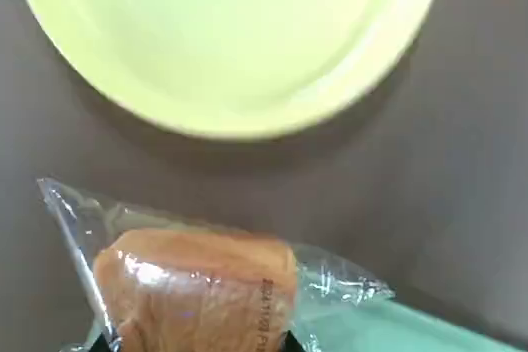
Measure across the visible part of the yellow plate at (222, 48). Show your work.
Real size ≈ 15.6 cm
Opposite edges: (58, 49), (405, 49)
Apparent size = 405 - 58 = 347 px
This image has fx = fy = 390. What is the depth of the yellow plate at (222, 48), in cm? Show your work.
Distance = focal length × real size / apparent size = 390 × 15.6 / 347 = 17.5 cm
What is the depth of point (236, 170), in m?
0.197
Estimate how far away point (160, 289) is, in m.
0.112
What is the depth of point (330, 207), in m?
0.202
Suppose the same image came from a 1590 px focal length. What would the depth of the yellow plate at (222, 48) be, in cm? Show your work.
Distance = focal length × real size / apparent size = 1590 × 15.6 / 347 = 71.5 cm
